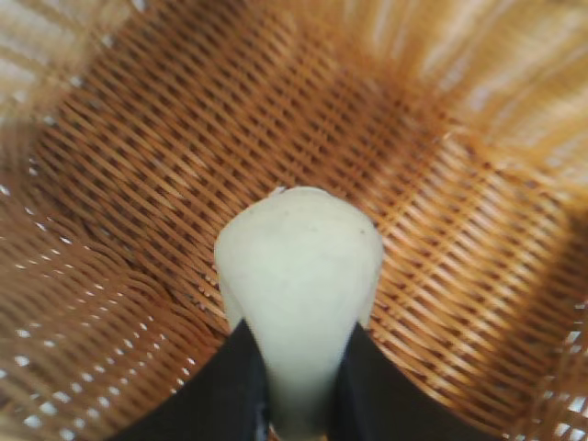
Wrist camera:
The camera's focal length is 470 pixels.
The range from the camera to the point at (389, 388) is 79 mm.
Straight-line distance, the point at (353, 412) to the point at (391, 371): 15 mm.
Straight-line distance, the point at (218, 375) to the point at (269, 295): 17 mm.
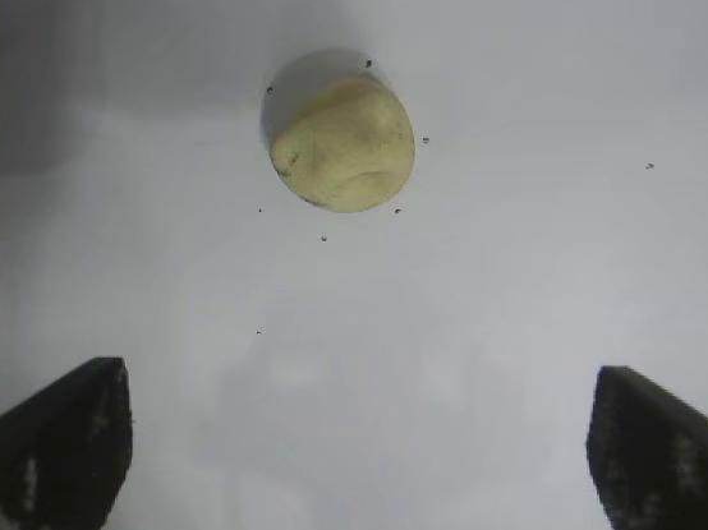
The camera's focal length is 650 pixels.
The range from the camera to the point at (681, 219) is 301 mm.
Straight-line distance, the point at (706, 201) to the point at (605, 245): 48 mm.
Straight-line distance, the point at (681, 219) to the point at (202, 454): 260 mm.
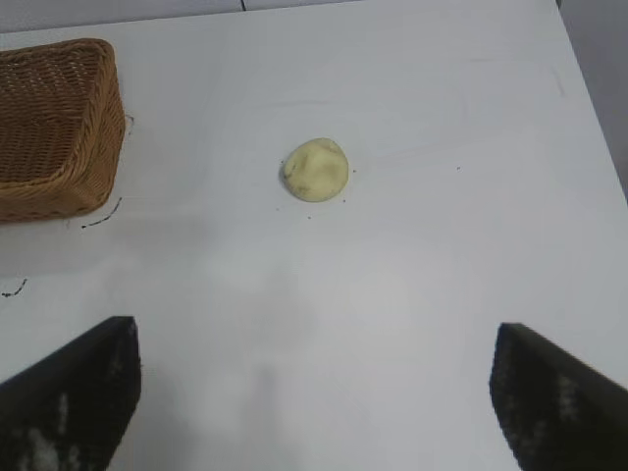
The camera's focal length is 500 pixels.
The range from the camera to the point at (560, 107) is 523 mm.
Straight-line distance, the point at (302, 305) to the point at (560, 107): 336 mm.
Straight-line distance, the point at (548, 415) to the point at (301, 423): 319 mm.
